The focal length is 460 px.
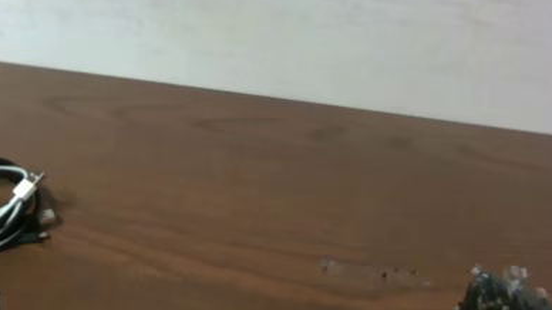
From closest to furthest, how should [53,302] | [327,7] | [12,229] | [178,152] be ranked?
[53,302]
[12,229]
[178,152]
[327,7]

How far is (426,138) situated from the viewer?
56.0 cm

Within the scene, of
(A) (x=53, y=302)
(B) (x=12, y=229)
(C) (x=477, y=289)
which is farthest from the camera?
(B) (x=12, y=229)

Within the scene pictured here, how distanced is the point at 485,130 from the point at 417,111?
81mm

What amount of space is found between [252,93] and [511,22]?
12.28 inches

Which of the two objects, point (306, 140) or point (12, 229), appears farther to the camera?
point (306, 140)

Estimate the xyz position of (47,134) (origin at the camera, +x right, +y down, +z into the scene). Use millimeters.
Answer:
(-249, -23, 478)

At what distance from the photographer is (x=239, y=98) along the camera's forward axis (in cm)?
60.9

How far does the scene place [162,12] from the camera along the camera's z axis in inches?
22.95

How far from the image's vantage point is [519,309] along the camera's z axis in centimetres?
8.3

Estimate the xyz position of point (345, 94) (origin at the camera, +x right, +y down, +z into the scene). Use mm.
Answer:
(87, -78, 614)

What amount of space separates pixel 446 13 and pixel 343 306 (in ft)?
1.247

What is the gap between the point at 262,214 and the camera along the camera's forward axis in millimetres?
402

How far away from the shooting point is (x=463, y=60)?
0.577m

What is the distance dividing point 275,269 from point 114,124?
275 millimetres

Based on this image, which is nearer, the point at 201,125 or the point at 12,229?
the point at 12,229

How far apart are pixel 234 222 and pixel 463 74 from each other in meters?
0.360

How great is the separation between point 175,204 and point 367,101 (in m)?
0.318

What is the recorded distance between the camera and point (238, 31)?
0.587 meters

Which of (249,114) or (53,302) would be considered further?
(249,114)

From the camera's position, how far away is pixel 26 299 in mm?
292

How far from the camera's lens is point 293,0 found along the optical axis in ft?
1.843

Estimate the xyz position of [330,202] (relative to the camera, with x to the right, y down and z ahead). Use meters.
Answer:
(0.048, 0.043, 0.428)
